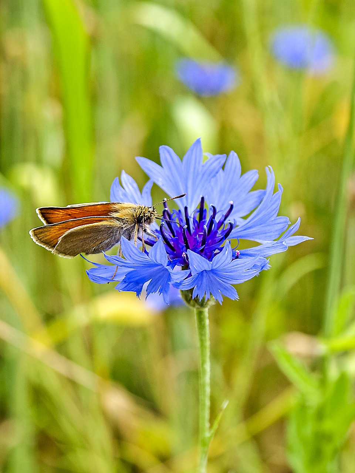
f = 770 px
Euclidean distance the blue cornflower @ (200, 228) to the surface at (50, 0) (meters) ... 0.05
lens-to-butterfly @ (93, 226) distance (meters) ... 0.11
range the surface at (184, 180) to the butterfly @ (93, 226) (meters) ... 0.02
